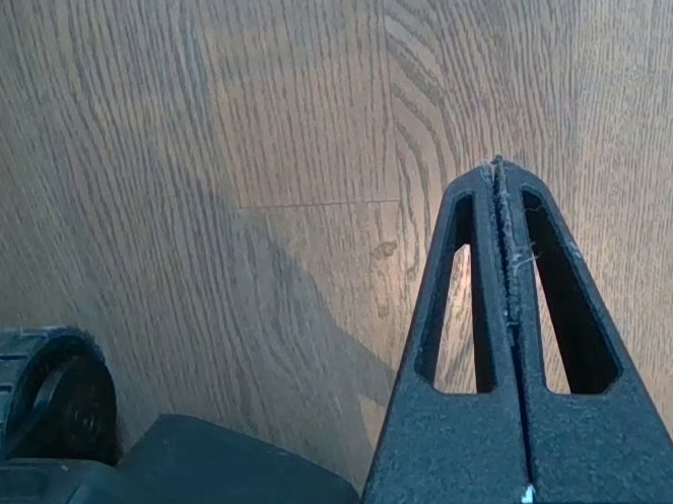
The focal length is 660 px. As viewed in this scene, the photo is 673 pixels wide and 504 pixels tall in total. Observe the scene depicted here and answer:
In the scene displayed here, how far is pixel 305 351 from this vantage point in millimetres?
549

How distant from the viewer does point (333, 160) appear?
46.9 cm

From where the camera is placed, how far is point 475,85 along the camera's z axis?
0.425 metres

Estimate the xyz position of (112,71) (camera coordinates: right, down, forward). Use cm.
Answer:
(-15.1, -12.4, 47.0)

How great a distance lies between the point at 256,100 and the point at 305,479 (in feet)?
0.980

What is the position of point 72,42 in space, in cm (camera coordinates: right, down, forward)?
(-17.5, -14.2, 46.5)

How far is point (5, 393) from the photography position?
476 mm

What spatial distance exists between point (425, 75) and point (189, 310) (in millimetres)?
269

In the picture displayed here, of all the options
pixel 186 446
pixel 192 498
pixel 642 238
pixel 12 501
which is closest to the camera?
pixel 12 501

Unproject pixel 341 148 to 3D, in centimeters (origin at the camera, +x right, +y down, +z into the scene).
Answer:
(0.5, -7.3, 46.4)

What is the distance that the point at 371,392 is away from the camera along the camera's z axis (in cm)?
55.7

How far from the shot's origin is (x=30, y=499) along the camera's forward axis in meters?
0.387

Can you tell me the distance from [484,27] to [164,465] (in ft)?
1.249

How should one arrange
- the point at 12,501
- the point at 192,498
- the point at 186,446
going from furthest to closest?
the point at 186,446, the point at 192,498, the point at 12,501

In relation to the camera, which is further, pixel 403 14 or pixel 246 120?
pixel 246 120

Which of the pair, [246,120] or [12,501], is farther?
[246,120]

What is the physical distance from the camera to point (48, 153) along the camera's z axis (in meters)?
0.508

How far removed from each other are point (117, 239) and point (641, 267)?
39.8cm

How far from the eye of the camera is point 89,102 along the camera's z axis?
483 mm

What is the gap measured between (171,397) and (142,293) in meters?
0.102

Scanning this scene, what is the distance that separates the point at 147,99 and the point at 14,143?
4.24 inches

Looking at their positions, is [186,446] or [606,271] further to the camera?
[186,446]

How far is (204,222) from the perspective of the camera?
0.511 m
